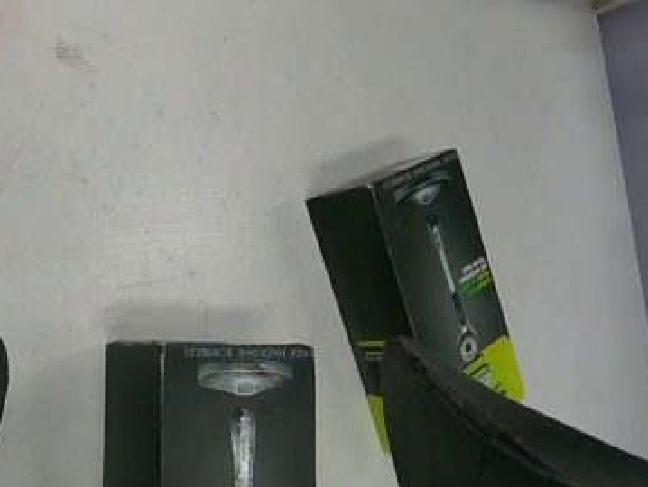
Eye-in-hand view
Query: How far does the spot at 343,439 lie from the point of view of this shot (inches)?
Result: 18.3
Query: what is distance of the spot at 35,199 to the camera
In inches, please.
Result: 13.1
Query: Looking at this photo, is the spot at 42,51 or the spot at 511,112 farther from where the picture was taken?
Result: spot at 511,112
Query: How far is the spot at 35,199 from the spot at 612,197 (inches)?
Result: 24.2
